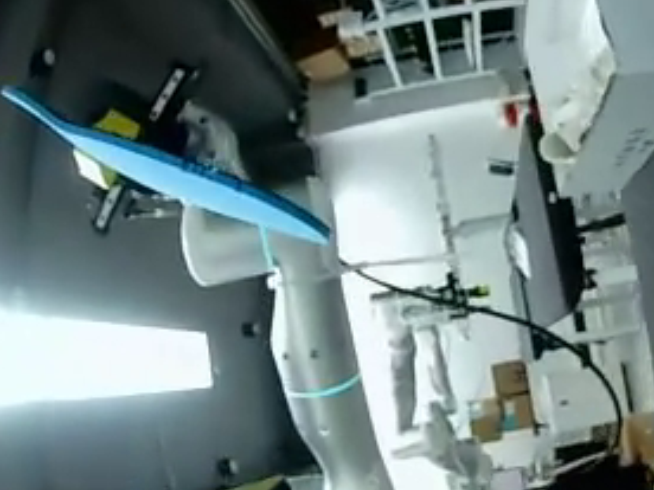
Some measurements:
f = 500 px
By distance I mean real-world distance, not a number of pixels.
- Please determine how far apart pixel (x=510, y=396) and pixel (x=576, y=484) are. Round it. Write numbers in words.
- Ninety-six centimetres
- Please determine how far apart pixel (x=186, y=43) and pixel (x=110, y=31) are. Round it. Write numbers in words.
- Eighty-five centimetres
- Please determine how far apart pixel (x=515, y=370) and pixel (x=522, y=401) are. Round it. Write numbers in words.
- Twenty-eight centimetres
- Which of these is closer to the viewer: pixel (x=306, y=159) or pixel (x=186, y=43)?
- Pixel (x=186, y=43)
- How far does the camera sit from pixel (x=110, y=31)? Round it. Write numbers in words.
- Three hundred nineteen centimetres
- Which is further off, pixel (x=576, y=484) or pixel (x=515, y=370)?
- Pixel (x=515, y=370)
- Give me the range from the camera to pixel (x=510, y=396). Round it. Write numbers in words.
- Three hundred ninety-two centimetres
